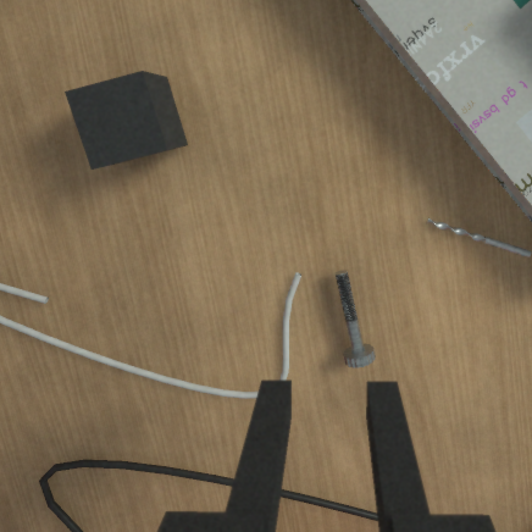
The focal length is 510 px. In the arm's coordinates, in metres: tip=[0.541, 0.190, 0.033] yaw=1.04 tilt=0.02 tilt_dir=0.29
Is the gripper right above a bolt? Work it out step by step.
Bolt: at (358, 347)
Going straight down, the gripper lands at: (327, 303)
Error right in the picture ≈ 0.013 m
Error up in the picture ≈ -0.017 m
Picture right, in the arm's axes = (cos(yaw), sin(yaw)) = (cos(1.04), sin(1.04)) = (0.506, 0.862)
Picture up, in the arm's axes = (-sin(yaw), cos(yaw)) = (-0.862, 0.506)
Move = error right × picture right + error up × picture up = 0.013 × (0.506, 0.862) + (-0.017) × (-0.862, 0.506) = (0.021, 0.003) m
Goal = tip + move = (0.541, 0.190) + (0.021, 0.003) = (0.562, 0.193) m
Length of the move = √(0.021² + 0.003²) = 0.021 m
Lined up (within 0.02 m)? 0.021 ≥ 0.02, so no
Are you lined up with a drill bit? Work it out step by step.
Drill bit: at (483, 239)
Going straight down, the gripper lands at: (327, 303)
Error right in the picture ≈ 0.070 m
Error up in the picture ≈ 0.032 m
Picture right, in the arm's axes = (cos(yaw), sin(yaw)) = (cos(1.04), sin(1.04)) = (0.506, 0.862)
Picture up, in the arm's axes = (-sin(yaw), cos(yaw)) = (-0.862, 0.506)
Move = error right × picture right + error up × picture up = 0.070 × (0.506, 0.862) + 0.032 × (-0.862, 0.506) = (0.008, 0.077) m
Goal = tip + move = (0.541, 0.190) + (0.008, 0.077) = (0.549, 0.267) m
Length of the move = √(0.008² + 0.077²) = 0.077 m
Lined up (within 0.02 m)? 0.077 ≥ 0.02, so no
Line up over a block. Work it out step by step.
Block: at (126, 118)
Going straight down, the gripper lands at: (327, 303)
Error right in the picture ≈ -0.076 m
Error up in the picture ≈ 0.083 m
Picture right, in the arm's axes = (cos(yaw), sin(yaw)) = (cos(1.04), sin(1.04)) = (0.506, 0.862)
Picture up, in the arm's axes = (-sin(yaw), cos(yaw)) = (-0.862, 0.506)
Move = error right × picture right + error up × picture up = -0.076 × (0.506, 0.862) + 0.083 × (-0.862, 0.506) = (-0.110, -0.024) m
Goal = tip + move = (0.541, 0.190) + (-0.110, -0.024) = (0.431, 0.166) m
Length of the move = √((-0.110)² + (-0.024)²) = 0.113 m
Lined up to begin with (within 0.02 m)? 0.113 ≥ 0.02, so no
